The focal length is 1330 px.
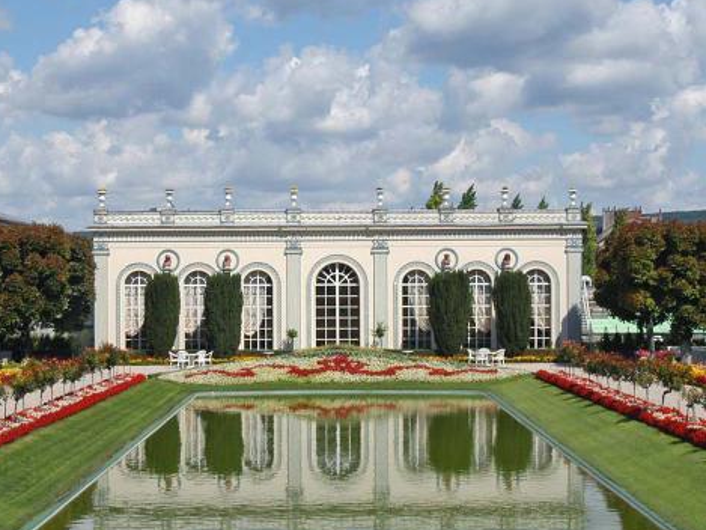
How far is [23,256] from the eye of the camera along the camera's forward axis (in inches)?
2458

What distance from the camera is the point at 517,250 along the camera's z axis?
6829cm

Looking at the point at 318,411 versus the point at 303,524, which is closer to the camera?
the point at 303,524

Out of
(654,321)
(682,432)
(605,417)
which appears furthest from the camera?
(654,321)

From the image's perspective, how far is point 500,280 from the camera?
66.4 metres

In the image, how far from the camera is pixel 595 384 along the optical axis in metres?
48.2

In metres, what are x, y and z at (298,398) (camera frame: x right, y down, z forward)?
(-2.09, 5.12, 51.26)

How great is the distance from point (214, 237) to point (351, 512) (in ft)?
143

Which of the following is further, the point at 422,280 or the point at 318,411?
the point at 422,280

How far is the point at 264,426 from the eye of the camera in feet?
133

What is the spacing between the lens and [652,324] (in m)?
63.7

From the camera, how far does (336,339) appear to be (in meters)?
68.3

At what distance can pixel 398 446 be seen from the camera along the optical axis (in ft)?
117

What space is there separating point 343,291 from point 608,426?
3215 cm

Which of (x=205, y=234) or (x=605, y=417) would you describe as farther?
(x=205, y=234)

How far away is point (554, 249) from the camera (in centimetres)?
6833

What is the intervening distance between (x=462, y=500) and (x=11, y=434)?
12.6 metres

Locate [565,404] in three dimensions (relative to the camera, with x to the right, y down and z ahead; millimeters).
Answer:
(7027, 4610, 44324)

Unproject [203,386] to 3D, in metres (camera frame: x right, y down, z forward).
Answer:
(-6.07, 4.93, 54.15)

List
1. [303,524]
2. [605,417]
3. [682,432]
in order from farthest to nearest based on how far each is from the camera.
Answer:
1. [605,417]
2. [682,432]
3. [303,524]

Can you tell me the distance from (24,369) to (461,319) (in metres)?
27.9

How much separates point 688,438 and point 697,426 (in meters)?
1.28

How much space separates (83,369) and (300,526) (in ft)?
81.6
